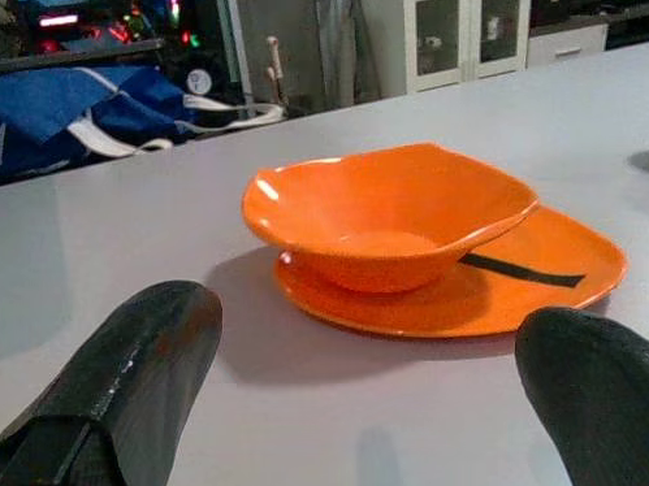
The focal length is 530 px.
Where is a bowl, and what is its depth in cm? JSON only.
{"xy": [381, 221], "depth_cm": 41.5}
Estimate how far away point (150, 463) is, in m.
0.075
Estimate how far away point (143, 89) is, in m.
0.880
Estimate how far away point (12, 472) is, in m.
0.057
